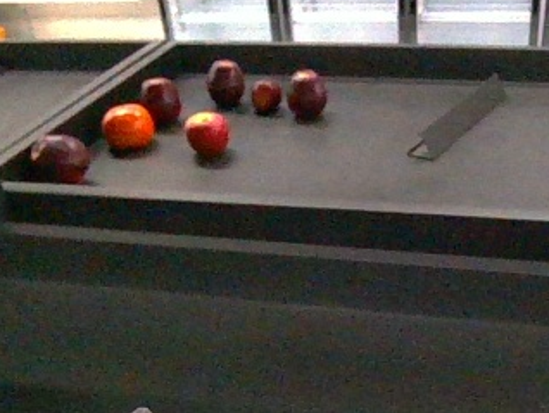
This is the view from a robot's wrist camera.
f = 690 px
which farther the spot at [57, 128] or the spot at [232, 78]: The spot at [232, 78].
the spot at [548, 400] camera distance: 2.0 ft.
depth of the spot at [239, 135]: 4.3 ft.
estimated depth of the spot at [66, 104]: 4.3 ft.
